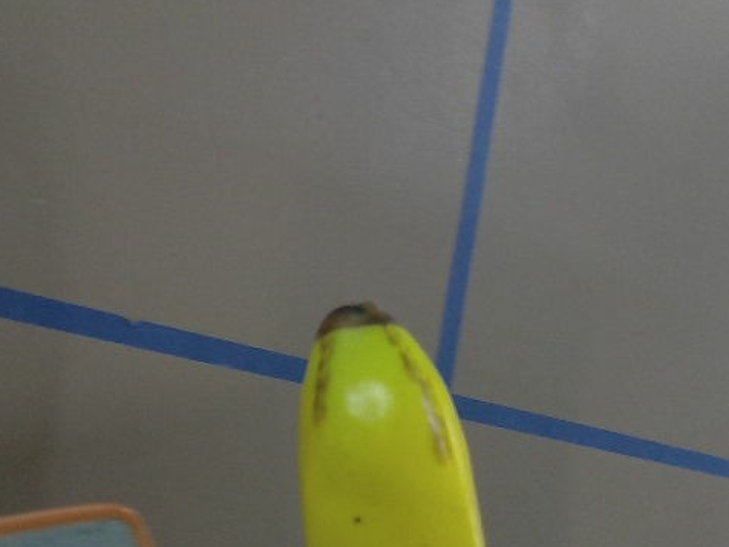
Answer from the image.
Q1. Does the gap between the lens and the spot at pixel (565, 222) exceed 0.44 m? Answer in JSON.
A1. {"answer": false}

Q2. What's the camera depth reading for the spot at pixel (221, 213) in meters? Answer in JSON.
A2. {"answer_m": 0.275}

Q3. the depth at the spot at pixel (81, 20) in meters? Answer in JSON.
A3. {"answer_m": 0.259}

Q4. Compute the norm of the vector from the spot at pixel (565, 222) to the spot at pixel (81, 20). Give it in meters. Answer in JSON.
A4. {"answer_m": 0.231}

